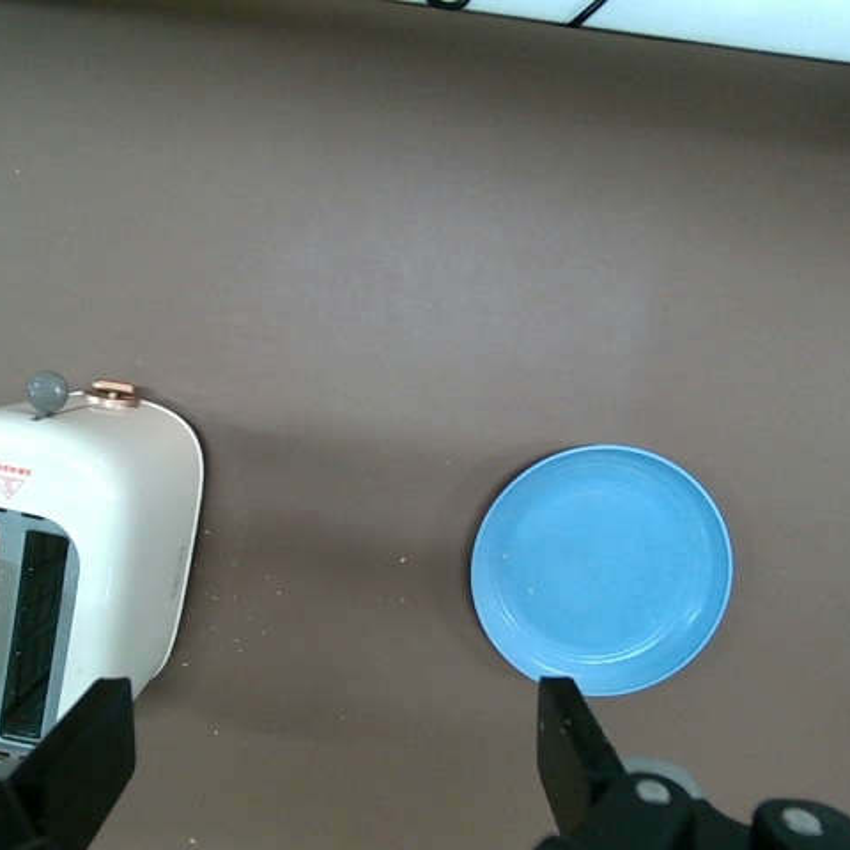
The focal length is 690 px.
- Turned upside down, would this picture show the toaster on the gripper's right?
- Yes
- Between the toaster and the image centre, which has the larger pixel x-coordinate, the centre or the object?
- The centre
